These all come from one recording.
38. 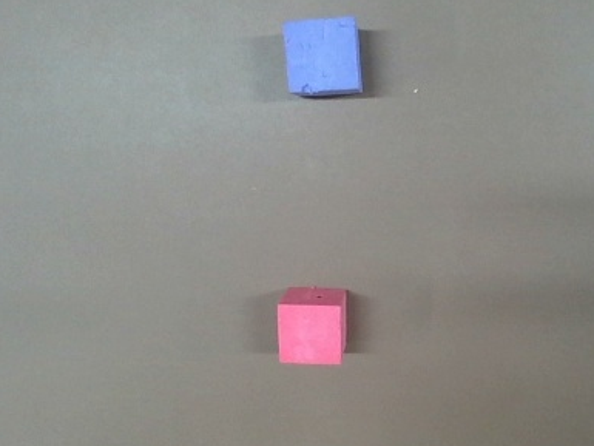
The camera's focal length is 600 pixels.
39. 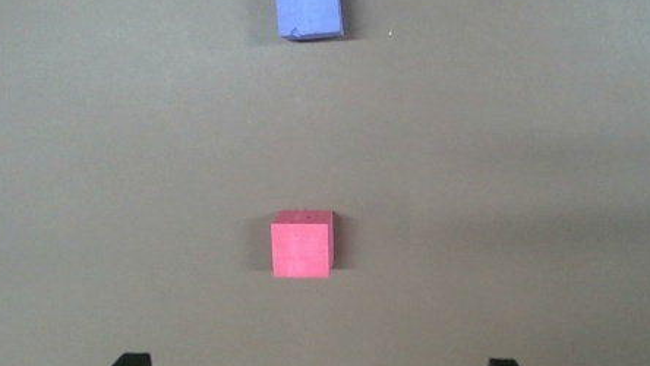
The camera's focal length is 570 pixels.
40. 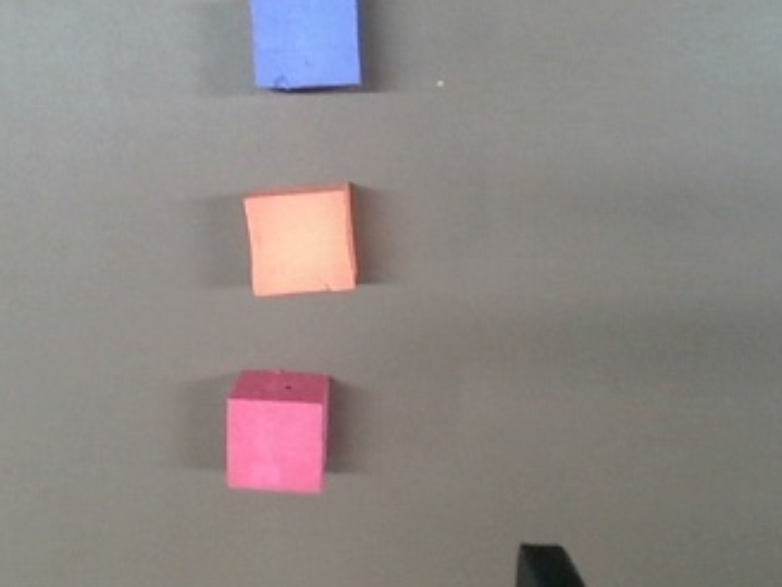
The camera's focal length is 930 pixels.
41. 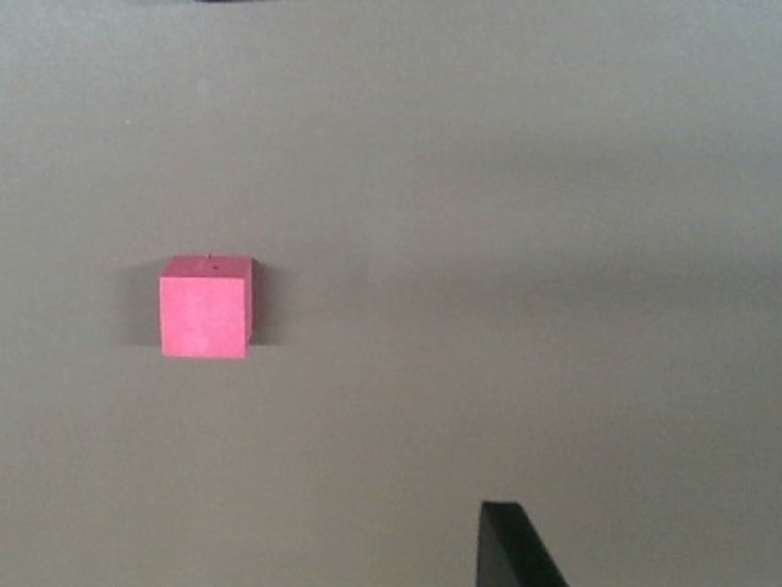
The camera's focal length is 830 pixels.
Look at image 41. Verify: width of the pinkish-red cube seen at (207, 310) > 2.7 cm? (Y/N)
Y.

